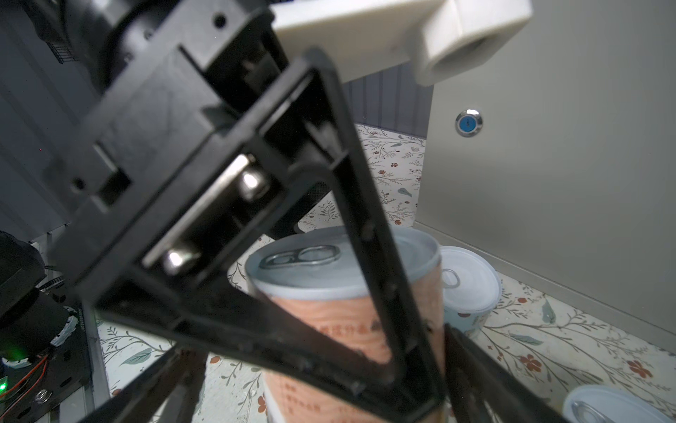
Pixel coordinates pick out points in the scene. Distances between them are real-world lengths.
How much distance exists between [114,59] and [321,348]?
103 millimetres

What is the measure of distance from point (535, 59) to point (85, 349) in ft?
1.813

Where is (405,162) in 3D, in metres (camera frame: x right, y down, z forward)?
(0.182, -0.092, 0.543)

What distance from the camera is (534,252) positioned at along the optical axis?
10.59 inches

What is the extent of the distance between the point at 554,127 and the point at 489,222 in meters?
0.116

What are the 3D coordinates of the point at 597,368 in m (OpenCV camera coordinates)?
(0.257, 0.144, 0.225)

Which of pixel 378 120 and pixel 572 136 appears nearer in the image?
pixel 572 136

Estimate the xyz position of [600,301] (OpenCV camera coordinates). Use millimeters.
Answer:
(288, 94, 248)

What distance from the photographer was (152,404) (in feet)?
0.215

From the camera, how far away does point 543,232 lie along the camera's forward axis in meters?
0.252

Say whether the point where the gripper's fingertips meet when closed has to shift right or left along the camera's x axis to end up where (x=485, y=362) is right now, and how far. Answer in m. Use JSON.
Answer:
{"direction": "right", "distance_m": 0.049}

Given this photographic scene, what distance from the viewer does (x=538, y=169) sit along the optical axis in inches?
9.02

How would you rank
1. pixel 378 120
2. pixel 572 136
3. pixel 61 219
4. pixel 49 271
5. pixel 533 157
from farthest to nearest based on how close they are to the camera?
pixel 378 120 > pixel 61 219 > pixel 49 271 > pixel 533 157 > pixel 572 136

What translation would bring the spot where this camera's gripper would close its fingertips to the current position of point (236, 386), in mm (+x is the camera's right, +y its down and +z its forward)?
(-91, 126, 153)

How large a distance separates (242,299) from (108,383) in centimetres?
34.0

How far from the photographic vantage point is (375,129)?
69.5 cm

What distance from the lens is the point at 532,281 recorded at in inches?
11.24

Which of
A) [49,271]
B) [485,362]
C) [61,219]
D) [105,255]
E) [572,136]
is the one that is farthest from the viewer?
[61,219]

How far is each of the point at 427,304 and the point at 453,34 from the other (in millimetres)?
79

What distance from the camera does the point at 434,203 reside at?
1.083ft

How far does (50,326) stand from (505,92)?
56.6 cm

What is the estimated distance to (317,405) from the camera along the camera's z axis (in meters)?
0.067

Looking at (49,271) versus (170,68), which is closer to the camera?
(170,68)

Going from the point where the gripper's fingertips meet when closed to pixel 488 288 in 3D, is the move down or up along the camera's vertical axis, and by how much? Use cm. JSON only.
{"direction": "down", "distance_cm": 2.6}

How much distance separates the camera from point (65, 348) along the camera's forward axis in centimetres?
29.3

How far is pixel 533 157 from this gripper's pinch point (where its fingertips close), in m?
0.258

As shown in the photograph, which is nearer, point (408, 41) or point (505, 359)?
point (408, 41)
